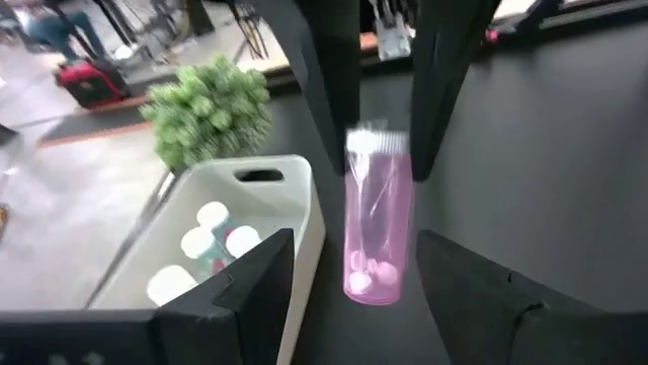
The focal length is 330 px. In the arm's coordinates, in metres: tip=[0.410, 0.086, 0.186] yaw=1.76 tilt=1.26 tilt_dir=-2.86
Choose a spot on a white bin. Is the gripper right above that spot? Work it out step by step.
White bin: pixel (270, 206)
Going straight down, the gripper lands at: (363, 262)
Gap right in the image ≈ -0.110 m
Gap up in the image ≈ 0.189 m
Image right, in the arm's axes = (cos(yaw), sin(yaw)) = (cos(1.76), sin(1.76)) = (-0.188, 0.982)
Image up, in the arm's axes = (-sin(yaw), cos(yaw)) = (-0.982, -0.188)
Move = gap right × image right + gap up × image up = -0.110 × (-0.188, 0.982) + 0.189 × (-0.982, -0.188) = (-0.165, -0.144) m
Target = tip + move = (0.410, 0.086) + (-0.165, -0.144) = (0.245, -0.058) m
Length of the move = √((-0.165)² + (-0.144)²) = 0.219 m
Lined up (within 0.02 m)? 0.219 ≥ 0.02, so no
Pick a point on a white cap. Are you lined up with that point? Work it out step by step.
White cap: pixel (172, 282)
Going straight down, the gripper lands at: (363, 262)
Gap right in the image ≈ -0.167 m
Gap up in the image ≈ 0.083 m, after correcting for the viewing angle (in raw pixels, the point is below the landing spot)
Image right, in the arm's axes = (cos(yaw), sin(yaw)) = (cos(1.76), sin(1.76)) = (-0.188, 0.982)
Image up, in the arm's axes = (-sin(yaw), cos(yaw)) = (-0.982, -0.188)
Move = gap right × image right + gap up × image up = -0.167 × (-0.188, 0.982) + 0.083 × (-0.982, -0.188) = (-0.050, -0.180) m
Target = tip + move = (0.410, 0.086) + (-0.050, -0.180) = (0.360, -0.094) m
Length of the move = √((-0.050)² + (-0.180)²) = 0.187 m
Lined up (within 0.02 m)? 0.187 ≥ 0.02, so no
